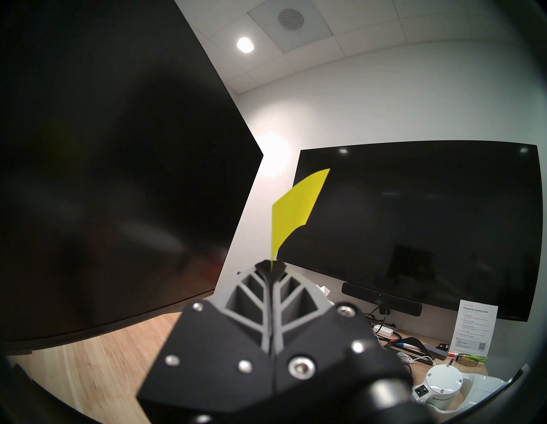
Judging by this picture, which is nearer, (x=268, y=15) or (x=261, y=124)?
(x=268, y=15)

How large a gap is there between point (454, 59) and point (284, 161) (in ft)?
5.597

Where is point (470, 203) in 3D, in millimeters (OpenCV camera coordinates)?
(1066, -41, 948)

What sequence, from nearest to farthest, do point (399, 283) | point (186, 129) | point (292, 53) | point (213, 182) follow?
point (186, 129), point (213, 182), point (399, 283), point (292, 53)

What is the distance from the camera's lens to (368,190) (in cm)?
133.4

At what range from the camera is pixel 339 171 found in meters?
1.497

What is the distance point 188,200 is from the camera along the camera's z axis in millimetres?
282

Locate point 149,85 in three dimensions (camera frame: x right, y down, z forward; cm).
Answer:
(-11.7, -12.0, 17.7)

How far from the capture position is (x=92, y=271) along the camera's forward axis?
17.3 cm

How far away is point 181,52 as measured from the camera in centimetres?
19.6

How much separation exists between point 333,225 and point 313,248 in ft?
0.731

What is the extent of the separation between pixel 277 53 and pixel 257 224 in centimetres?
187.7

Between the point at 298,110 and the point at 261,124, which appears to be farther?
the point at 261,124

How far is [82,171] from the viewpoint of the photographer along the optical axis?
144 mm

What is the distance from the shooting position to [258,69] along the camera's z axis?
2417 millimetres

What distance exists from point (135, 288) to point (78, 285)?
7.8 centimetres

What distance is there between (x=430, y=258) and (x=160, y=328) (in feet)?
4.256

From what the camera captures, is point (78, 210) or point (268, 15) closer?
point (78, 210)

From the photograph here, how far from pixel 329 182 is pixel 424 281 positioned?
2.901 feet

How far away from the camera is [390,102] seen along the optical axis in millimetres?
1509

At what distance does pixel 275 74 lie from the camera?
242.4cm

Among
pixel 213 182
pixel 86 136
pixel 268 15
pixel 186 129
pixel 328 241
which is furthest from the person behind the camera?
pixel 268 15

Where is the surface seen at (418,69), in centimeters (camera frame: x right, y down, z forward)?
(118.6, -114.2, 140.6)
